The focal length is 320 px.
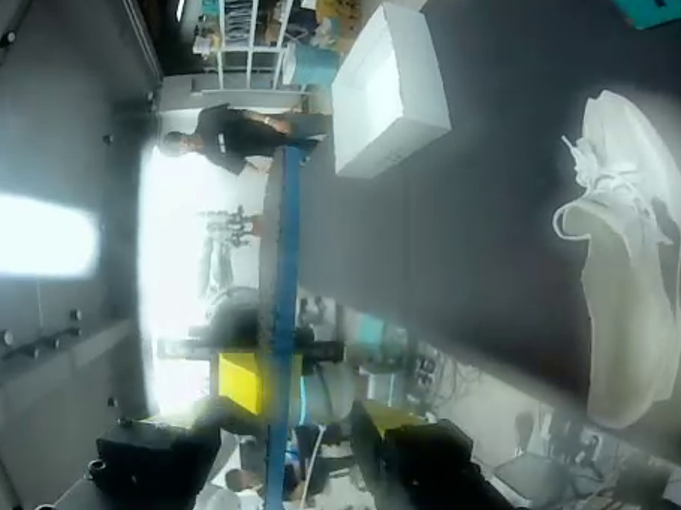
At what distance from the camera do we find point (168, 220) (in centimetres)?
416.9

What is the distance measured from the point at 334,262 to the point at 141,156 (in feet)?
14.731

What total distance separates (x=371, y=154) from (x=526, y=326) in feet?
1.546

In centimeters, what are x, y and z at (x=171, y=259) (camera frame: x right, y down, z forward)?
(-244.9, 3.0, 413.7)

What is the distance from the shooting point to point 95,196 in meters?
3.270

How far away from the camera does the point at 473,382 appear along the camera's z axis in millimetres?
1413

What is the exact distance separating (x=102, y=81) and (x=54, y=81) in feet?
3.451

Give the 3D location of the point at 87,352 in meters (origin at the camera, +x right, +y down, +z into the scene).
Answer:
(-3.110, 1.166, 2.855)

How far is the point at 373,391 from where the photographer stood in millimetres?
1884

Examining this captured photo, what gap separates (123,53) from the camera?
302.2cm

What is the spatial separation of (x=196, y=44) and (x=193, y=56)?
4.461ft

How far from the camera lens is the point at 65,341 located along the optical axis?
8.102 ft

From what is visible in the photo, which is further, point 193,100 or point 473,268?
point 193,100

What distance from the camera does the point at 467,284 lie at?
488mm

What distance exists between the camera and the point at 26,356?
1786mm

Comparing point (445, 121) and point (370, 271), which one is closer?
point (445, 121)

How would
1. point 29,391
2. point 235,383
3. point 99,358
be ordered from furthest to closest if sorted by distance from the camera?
point 99,358 → point 29,391 → point 235,383
